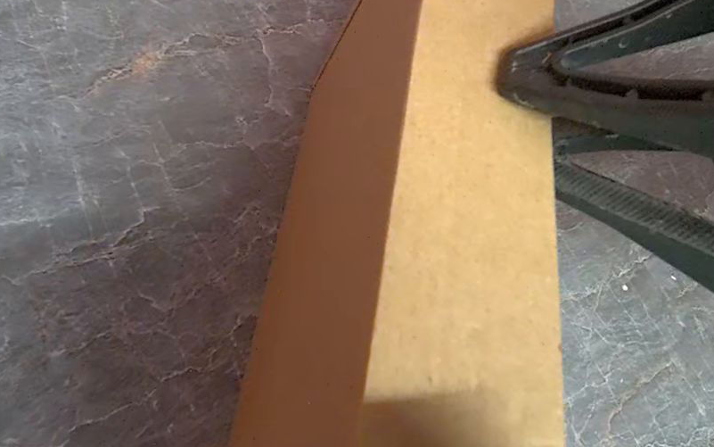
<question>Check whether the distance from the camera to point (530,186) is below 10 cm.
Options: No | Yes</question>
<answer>No</answer>
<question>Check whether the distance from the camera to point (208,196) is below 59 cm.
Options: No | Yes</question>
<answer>Yes</answer>
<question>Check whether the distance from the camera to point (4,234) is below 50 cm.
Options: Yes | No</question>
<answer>Yes</answer>
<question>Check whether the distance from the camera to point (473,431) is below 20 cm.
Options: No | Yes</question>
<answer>Yes</answer>
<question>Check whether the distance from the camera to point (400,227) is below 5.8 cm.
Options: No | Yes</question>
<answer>No</answer>
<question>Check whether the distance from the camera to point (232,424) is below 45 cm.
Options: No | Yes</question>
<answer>Yes</answer>
